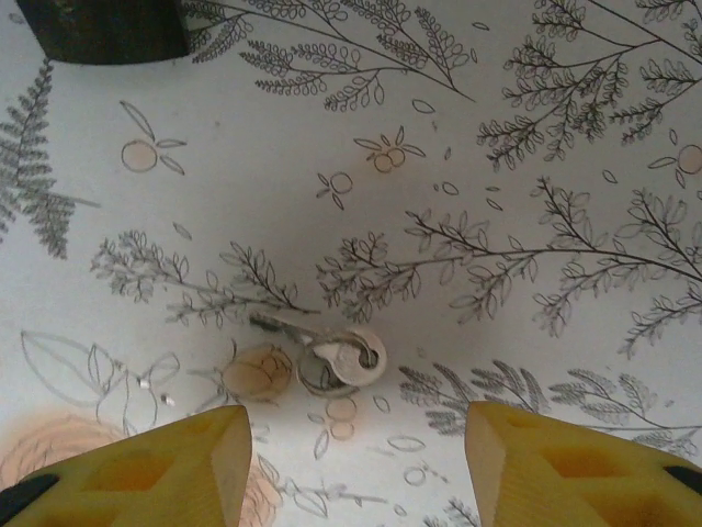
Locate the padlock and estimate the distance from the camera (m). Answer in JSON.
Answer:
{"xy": [104, 26], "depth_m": 0.091}

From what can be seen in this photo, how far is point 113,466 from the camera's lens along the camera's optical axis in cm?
6.8

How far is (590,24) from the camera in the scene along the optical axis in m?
0.121

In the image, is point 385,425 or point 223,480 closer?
point 223,480

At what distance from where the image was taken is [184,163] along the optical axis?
111 mm

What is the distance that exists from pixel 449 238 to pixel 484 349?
35mm

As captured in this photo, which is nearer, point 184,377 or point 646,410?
point 184,377

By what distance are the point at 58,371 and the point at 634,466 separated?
0.130 m

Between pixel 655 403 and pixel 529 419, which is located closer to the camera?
pixel 529 419

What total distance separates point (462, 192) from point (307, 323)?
0.057 metres

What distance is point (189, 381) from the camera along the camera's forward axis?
0.384 ft

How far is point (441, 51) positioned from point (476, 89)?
1.4cm

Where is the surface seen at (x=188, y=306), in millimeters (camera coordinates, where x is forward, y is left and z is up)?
(115, 45, -12)

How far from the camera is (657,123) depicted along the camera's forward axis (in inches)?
5.03

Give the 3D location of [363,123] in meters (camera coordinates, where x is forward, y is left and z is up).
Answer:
(0.116, -0.003, 0.038)

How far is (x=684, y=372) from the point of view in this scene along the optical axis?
0.457 ft

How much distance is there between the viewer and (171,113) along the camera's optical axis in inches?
4.28

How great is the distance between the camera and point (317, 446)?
12.4 cm
